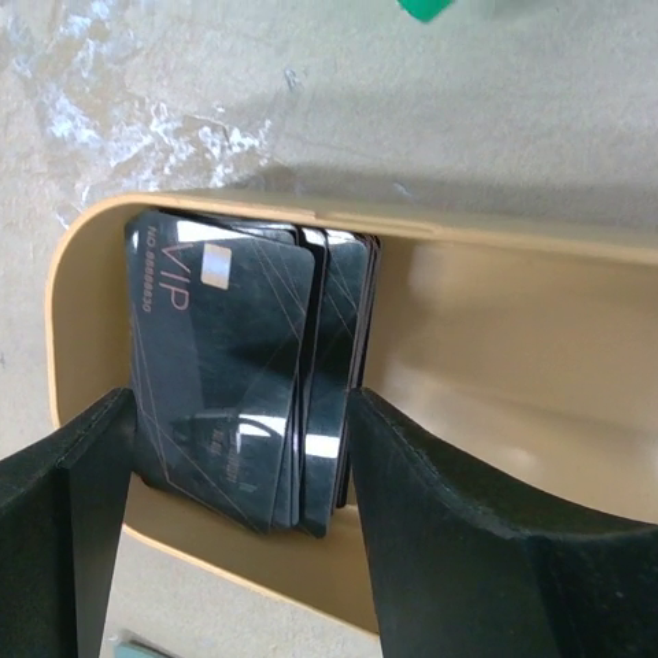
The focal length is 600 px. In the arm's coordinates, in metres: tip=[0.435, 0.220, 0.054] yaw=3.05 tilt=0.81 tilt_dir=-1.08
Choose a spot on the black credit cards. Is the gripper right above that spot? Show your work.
Black credit cards: pixel (246, 369)
Going straight down, the gripper lands at: (261, 387)
Offset right in the image ~ -0.004 m
Offset up in the image ~ 0.005 m
Image right, in the arm's axes = (cos(yaw), sin(yaw)) = (cos(3.05), sin(3.05)) = (-0.996, 0.091)
Image up, in the arm's axes = (-sin(yaw), cos(yaw)) = (-0.091, -0.996)
Move = offset right * image right + offset up * image up = -0.004 * (-0.996, 0.091) + 0.005 * (-0.091, -0.996) = (0.004, -0.005) m
New position = tip + move = (0.435, 0.220) + (0.004, -0.005) = (0.439, 0.215) m
Length of the move = sqrt(0.004**2 + (-0.005)**2) = 0.006 m
Lined up (within 0.02 m)? 0.006 < 0.02, so yes
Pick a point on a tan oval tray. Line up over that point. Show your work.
Tan oval tray: pixel (613, 329)
Going straight down, the gripper lands at: (261, 387)
Offset right in the image ~ 0.080 m
Offset up in the image ~ 0.019 m
Image right, in the arm's axes = (cos(yaw), sin(yaw)) = (cos(3.05), sin(3.05)) = (-0.996, 0.091)
Image up, in the arm's axes = (-sin(yaw), cos(yaw)) = (-0.091, -0.996)
Move = offset right * image right + offset up * image up = 0.080 * (-0.996, 0.091) + 0.019 * (-0.091, -0.996) = (-0.081, -0.012) m
New position = tip + move = (0.435, 0.220) + (-0.081, -0.012) = (0.354, 0.208) m
Length of the move = sqrt((-0.081)**2 + (-0.012)**2) = 0.082 m
Lined up before moving (within 0.02 m)? 0.082 >= 0.02, so no
